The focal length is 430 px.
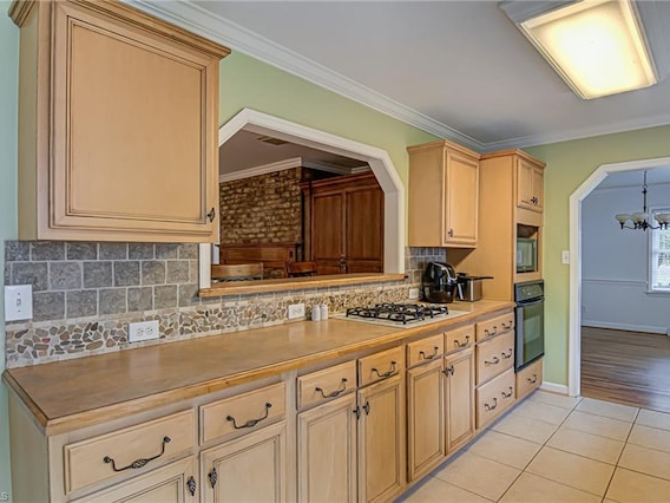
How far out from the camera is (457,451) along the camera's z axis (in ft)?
9.09

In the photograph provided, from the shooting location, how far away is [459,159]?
3.50 meters

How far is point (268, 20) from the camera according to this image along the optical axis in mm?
2057

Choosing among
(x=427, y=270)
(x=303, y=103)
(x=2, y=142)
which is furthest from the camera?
(x=427, y=270)

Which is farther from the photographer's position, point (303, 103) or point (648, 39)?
point (303, 103)

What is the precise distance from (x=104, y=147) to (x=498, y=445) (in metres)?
2.97

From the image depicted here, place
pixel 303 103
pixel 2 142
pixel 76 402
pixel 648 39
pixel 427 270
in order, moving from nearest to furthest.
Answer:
pixel 76 402
pixel 2 142
pixel 648 39
pixel 303 103
pixel 427 270

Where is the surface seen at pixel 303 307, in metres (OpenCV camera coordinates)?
(-0.19, 0.34, 2.57)

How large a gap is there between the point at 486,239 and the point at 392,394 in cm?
209

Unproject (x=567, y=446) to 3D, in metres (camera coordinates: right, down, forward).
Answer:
(1.60, 1.34, 2.94)

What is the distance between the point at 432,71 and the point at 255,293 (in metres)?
1.70

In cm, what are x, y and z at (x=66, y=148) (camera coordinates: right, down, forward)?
(-86, -33, 137)

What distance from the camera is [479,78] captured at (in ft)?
8.91

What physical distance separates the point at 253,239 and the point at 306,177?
1172mm

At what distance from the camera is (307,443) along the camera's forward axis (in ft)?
5.74

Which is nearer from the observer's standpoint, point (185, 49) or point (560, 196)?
point (185, 49)

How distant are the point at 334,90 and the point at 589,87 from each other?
1528 mm

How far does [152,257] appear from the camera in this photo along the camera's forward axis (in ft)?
6.27

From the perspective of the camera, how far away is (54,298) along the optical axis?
1.63m

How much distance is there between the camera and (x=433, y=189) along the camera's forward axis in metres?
3.35

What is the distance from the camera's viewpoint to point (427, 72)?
2625mm

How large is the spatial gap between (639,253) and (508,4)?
6856 mm

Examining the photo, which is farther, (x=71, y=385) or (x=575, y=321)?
(x=575, y=321)
